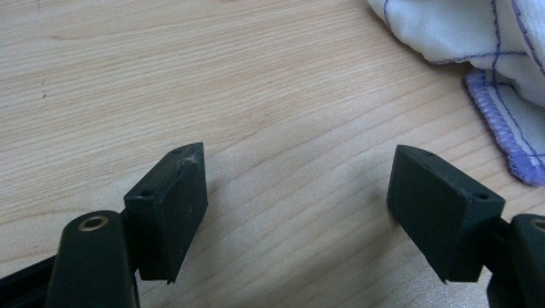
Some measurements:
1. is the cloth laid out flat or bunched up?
it's bunched up, with one corner lying flat on the table.
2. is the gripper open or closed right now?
it's open
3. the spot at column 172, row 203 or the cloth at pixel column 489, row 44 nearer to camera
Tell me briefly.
The spot at column 172, row 203 sits closer.
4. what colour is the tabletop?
light wood, a pale beige
